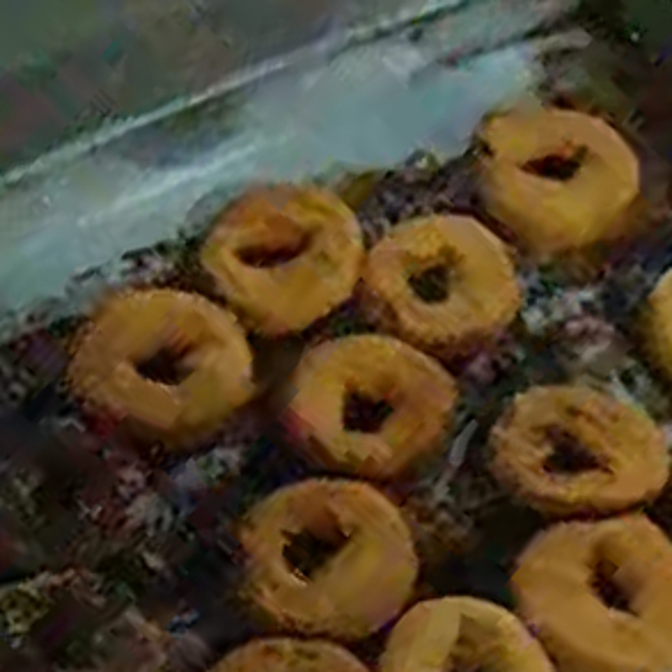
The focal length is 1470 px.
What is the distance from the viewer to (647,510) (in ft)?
2.382

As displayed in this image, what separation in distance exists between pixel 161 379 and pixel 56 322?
0.228ft

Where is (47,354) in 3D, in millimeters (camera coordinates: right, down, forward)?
(-152, 10, 775)

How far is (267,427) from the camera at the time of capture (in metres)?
0.750

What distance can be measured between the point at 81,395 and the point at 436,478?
18.9 cm

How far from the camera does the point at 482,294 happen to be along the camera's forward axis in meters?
0.800

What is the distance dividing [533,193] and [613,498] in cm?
19.5

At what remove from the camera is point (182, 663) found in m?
0.675

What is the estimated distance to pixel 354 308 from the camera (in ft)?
2.587

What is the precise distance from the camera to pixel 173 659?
2.219ft

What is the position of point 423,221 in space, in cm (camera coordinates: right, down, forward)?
(4.8, -6.2, 81.5)

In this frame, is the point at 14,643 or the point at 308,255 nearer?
the point at 14,643

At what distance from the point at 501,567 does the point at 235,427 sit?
6.07 inches

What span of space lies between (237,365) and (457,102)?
216 millimetres

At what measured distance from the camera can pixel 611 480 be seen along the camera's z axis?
0.728 metres

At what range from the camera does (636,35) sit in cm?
85.1

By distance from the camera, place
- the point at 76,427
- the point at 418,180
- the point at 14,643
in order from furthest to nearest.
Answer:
1. the point at 418,180
2. the point at 76,427
3. the point at 14,643

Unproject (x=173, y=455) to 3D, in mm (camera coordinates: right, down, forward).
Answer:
(-82, 60, 741)

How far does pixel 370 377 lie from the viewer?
0.762 m

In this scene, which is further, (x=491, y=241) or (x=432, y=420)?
(x=491, y=241)

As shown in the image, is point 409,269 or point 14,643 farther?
point 409,269

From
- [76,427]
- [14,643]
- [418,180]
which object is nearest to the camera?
[14,643]

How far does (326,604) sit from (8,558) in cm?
15.6
